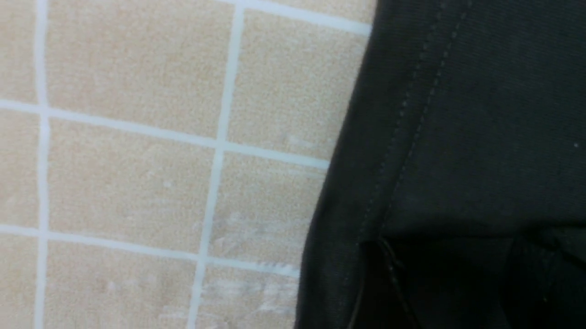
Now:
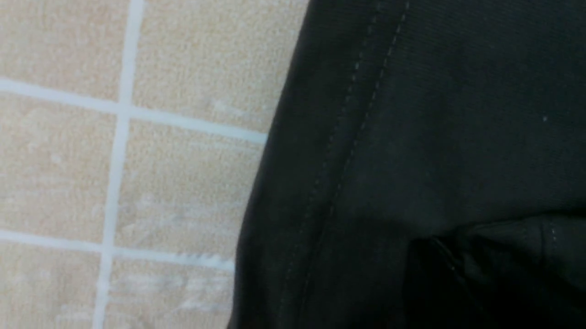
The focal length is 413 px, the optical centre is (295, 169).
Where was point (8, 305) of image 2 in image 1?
[122, 304]
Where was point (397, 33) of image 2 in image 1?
[441, 75]
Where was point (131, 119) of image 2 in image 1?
[225, 152]
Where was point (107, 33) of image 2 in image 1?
[210, 87]
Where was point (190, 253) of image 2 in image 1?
[267, 263]
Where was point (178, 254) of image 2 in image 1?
[258, 263]
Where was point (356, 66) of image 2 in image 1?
[403, 104]
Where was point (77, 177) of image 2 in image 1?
[182, 198]
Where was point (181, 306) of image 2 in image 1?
[259, 308]
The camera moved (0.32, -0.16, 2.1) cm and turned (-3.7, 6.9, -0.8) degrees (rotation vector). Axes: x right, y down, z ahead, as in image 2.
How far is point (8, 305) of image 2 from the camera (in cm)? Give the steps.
Match in image 1: (122, 304)
Lens distortion: small
With the camera's turn undone = (122, 304) rotated by (3.7, -6.9, 0.8) degrees = (62, 279)
Disparity in x = 62 - 8 = 54 px
Pixels from centre = 62 - 295 = -233 px
Depth = (focal length * move right - pixels from centre * move ahead) / disparity = (413 * 0.32 - (-233) * 2.1) / 54 = (132.16 - (-489.3)) / 54 = 621.46 / 54 = 11.5 cm
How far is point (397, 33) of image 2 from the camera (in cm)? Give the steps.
Match in image 1: (441, 75)
Lens distortion: small
With the camera's turn undone = (441, 75) rotated by (3.7, -6.9, 0.8) degrees = (390, 52)
Disparity in y = 52 - 33 = 19 px
Pixels from centre = 52 - 169 = -117 px
Depth = (focal length * move down - pixels from centre * move ahead) / disparity = (413 * (-0.16) - (-117) * 2.1) / 19 = (-66.08 - (-245.7)) / 19 = 179.62 / 19 = 9.5 cm
